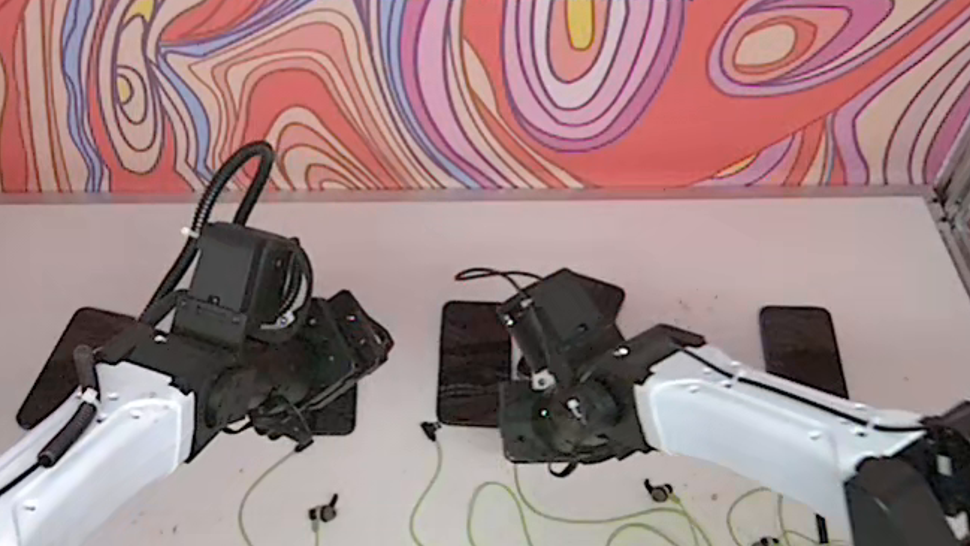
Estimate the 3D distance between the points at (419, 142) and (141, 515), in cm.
50.9
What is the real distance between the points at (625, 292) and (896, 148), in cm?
37.9
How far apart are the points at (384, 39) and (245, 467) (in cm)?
45.5
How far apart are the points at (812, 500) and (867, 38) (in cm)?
69.6
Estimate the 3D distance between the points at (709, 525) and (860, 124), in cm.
51.7
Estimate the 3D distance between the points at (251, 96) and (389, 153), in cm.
16.7
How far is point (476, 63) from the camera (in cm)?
114.4
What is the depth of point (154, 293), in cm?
73.4
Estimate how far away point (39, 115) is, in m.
1.181
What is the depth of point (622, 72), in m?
1.159
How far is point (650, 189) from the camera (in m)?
1.267
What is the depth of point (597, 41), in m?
1.129
